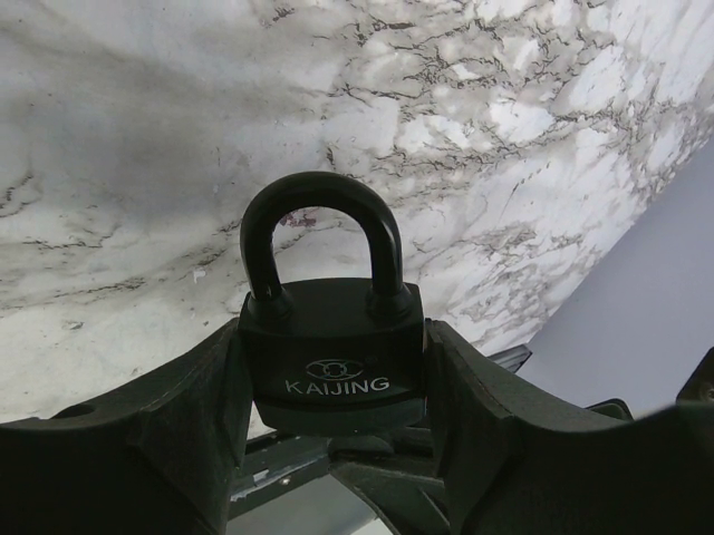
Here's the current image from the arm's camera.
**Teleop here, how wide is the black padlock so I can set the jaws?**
2.0 inches

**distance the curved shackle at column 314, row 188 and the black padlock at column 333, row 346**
1.7 inches

